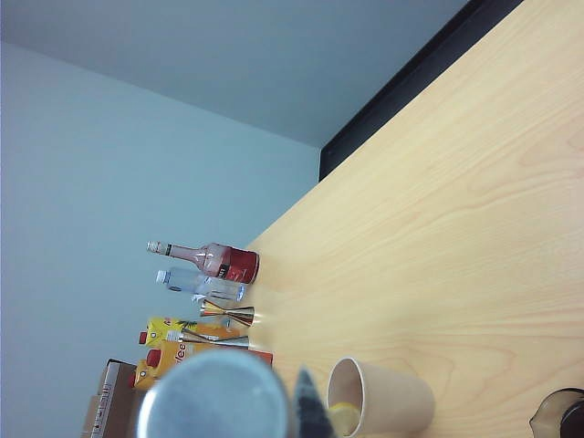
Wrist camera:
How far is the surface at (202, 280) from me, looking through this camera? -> Depth: 46.0 inches.
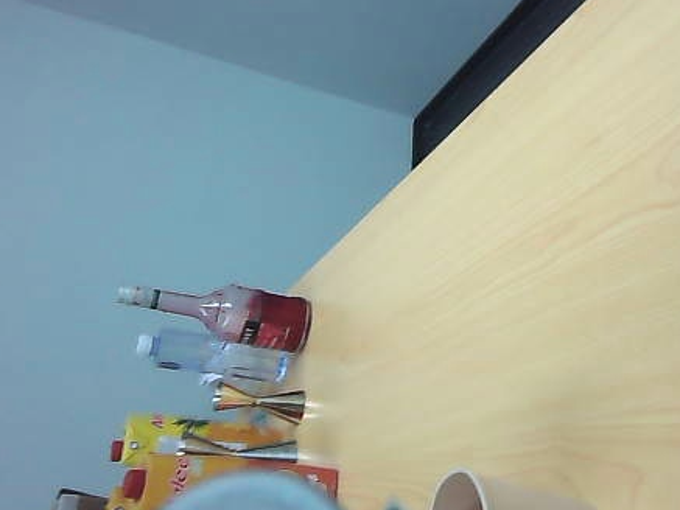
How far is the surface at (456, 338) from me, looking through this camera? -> Depth: 26.2 inches.
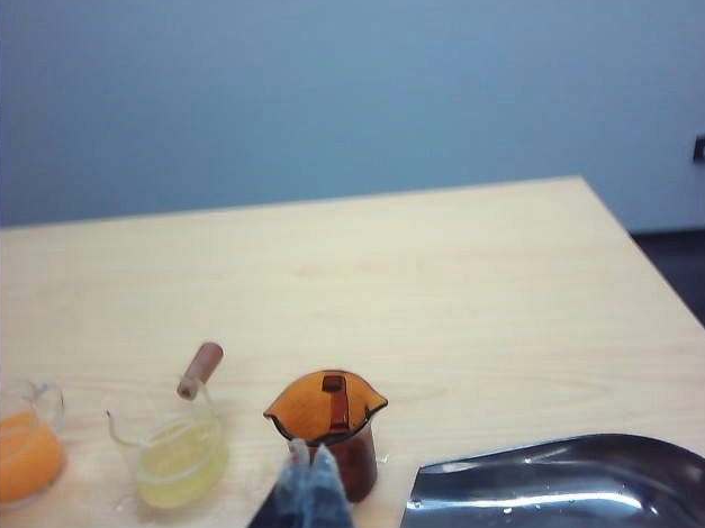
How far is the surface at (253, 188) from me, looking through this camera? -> Depth: 71.8 inches.
